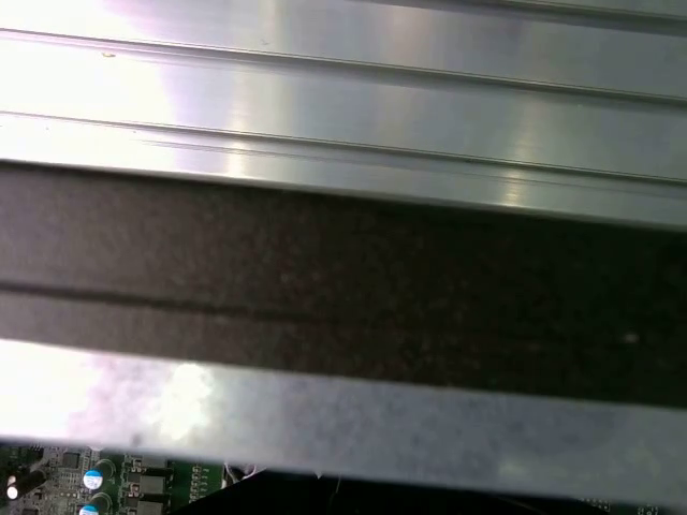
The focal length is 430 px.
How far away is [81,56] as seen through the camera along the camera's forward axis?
0.202 metres

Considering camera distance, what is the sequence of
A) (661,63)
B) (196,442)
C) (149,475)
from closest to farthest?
(196,442) < (149,475) < (661,63)

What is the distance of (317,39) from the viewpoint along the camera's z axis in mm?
202

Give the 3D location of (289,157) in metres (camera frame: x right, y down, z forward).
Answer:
(-0.026, -0.054, 0.212)

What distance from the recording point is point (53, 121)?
208mm

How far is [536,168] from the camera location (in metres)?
0.210

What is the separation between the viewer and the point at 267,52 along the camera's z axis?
202mm

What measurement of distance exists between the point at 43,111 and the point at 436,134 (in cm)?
19.2

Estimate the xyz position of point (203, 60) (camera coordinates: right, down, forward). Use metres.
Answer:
(-0.066, -0.098, 0.202)

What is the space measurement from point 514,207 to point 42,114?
24.0 centimetres

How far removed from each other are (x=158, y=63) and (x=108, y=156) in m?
0.052

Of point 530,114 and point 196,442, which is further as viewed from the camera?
point 530,114

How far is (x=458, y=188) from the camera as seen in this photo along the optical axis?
0.704ft

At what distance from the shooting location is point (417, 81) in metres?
0.202

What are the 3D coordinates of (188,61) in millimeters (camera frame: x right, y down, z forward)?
(-73, -98, 202)

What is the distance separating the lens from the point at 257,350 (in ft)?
0.089

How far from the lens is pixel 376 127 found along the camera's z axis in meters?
0.204

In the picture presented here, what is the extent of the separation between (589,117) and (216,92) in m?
0.179

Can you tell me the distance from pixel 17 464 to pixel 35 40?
192 millimetres

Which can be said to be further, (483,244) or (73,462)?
(73,462)

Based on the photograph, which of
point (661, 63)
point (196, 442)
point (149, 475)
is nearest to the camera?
point (196, 442)

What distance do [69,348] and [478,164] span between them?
209 millimetres

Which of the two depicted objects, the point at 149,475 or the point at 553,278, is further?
the point at 149,475
